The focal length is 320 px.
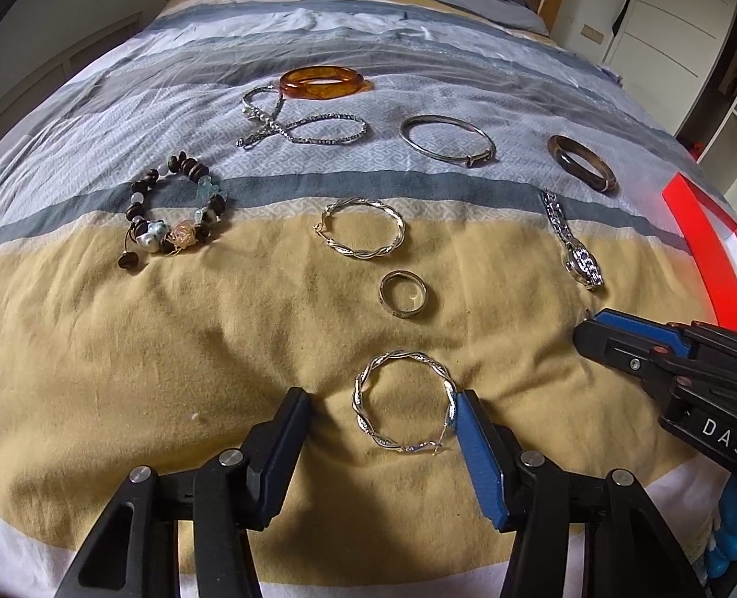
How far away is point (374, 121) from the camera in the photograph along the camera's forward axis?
206 millimetres

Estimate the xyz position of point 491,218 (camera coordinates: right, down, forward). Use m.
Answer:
(0.067, -0.045, 0.164)

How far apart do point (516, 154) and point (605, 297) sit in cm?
12.8

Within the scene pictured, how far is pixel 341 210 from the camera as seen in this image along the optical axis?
15.4 cm

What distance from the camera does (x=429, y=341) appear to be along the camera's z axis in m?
0.12

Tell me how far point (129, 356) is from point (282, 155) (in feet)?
0.46

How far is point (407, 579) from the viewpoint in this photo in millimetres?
74

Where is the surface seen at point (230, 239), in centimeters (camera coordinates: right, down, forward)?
(-6.3, -2.7, 13.7)

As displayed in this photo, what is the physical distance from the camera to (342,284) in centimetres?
13.0

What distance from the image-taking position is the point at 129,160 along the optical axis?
16.2cm

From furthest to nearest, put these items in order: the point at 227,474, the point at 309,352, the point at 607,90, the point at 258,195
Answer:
the point at 607,90 > the point at 258,195 > the point at 309,352 > the point at 227,474

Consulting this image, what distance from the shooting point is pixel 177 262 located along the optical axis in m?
0.13

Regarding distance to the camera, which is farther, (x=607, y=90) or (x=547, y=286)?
(x=607, y=90)

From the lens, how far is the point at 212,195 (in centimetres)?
15.3

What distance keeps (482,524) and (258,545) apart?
0.242ft

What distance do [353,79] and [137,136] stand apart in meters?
0.19

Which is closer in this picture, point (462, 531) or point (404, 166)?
point (462, 531)

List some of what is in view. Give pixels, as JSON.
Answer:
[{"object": "beaded bracelet", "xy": [176, 209]}]
